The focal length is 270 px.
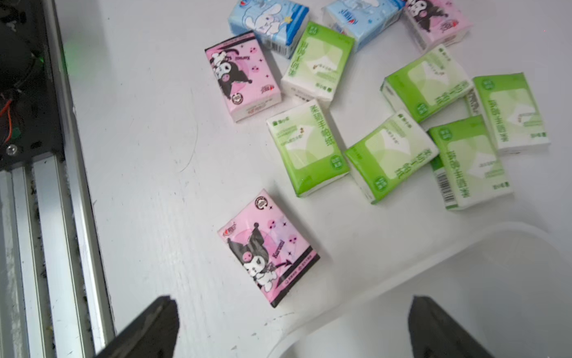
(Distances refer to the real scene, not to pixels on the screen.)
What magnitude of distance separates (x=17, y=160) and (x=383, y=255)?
35.2cm

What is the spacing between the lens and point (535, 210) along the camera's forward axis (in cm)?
27.3

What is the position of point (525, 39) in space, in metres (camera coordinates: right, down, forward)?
(0.285, -0.155, 0.313)

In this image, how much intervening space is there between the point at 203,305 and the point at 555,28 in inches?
19.17

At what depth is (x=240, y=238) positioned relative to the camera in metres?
0.237

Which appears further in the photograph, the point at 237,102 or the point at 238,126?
the point at 238,126

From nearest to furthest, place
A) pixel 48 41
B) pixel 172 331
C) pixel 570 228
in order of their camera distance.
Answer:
pixel 172 331, pixel 570 228, pixel 48 41

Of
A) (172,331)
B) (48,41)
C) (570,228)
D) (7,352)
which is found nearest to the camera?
(172,331)

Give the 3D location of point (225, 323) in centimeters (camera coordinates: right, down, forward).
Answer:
(-5.1, 11.4, 24.7)

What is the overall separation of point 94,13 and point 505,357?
1.706ft

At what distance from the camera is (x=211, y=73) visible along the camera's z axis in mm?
295

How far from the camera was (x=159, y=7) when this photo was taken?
0.312m

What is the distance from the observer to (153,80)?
292mm

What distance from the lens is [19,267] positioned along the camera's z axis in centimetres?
25.0

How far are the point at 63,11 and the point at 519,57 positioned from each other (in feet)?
1.757

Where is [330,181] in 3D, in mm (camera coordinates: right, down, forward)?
(43, 1, 262)

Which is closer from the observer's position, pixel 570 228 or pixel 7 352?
pixel 7 352

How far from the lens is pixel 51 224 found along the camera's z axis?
0.847 ft

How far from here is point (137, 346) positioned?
7.6 cm

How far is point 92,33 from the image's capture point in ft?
0.992

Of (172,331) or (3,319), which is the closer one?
(172,331)

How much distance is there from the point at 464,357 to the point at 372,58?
29.2cm

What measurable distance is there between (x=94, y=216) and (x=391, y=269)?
0.280 m
